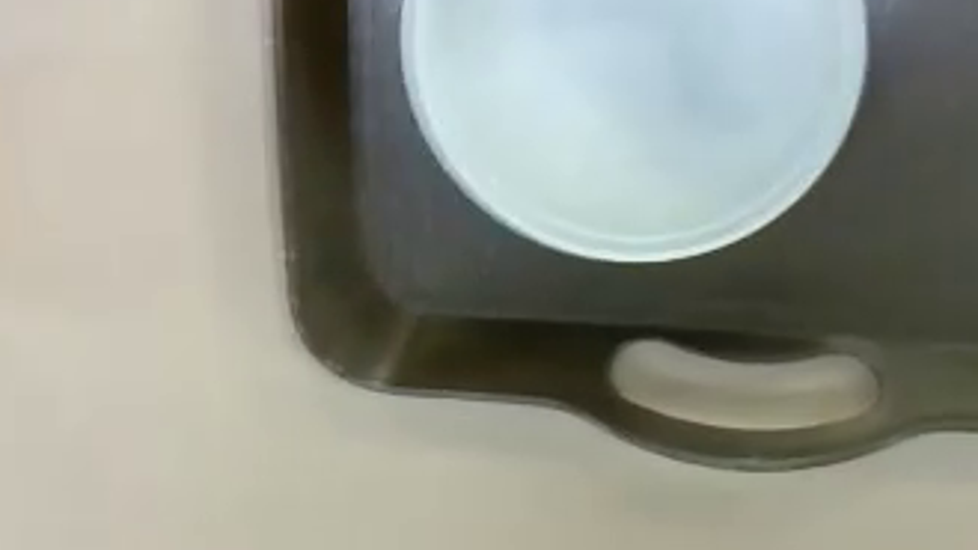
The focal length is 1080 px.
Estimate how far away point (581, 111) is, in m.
0.308
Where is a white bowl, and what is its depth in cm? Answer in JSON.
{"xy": [637, 1], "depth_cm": 29.9}
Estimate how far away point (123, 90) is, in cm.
32.5
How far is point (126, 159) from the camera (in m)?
0.335
